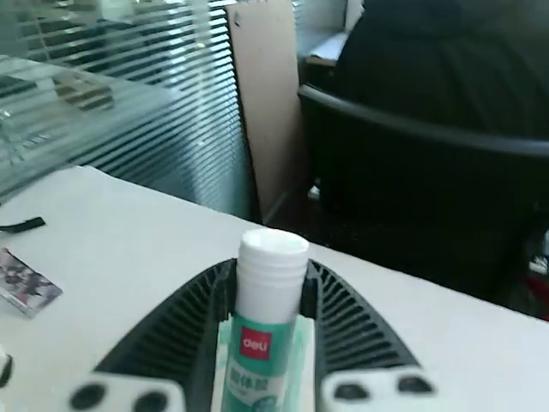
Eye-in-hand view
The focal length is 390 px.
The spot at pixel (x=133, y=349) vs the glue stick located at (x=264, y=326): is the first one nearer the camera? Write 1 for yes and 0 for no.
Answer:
1
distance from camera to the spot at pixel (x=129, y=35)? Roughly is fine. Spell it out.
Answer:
Eighty centimetres
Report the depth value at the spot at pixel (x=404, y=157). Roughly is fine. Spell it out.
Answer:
Sixty-eight centimetres
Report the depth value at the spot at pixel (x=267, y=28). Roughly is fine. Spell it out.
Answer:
One hundred three centimetres
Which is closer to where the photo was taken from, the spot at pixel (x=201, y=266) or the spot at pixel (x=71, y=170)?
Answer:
The spot at pixel (x=201, y=266)
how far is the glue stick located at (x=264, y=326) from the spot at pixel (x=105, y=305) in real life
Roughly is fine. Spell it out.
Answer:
Forty-five centimetres
